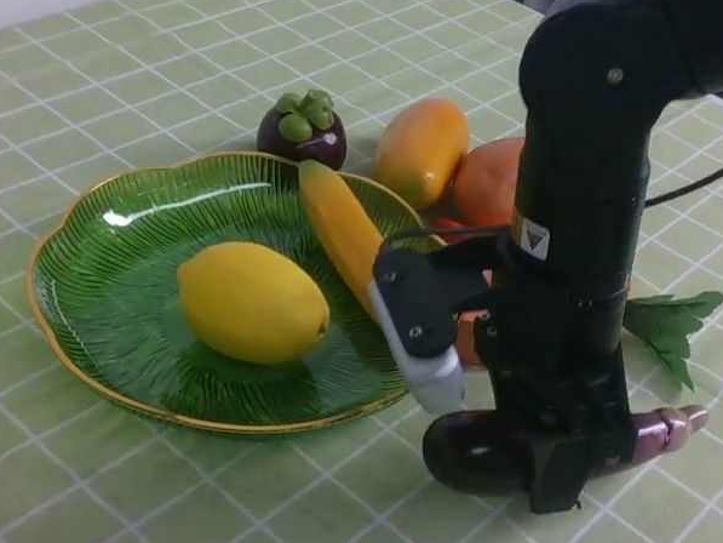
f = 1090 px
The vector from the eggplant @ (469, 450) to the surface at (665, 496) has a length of 14 centimetres.
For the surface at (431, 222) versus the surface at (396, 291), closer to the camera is the surface at (396, 291).
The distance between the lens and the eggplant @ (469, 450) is 53 centimetres.
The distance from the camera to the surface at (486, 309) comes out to 49 centimetres.
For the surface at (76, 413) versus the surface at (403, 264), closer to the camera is the surface at (403, 264).
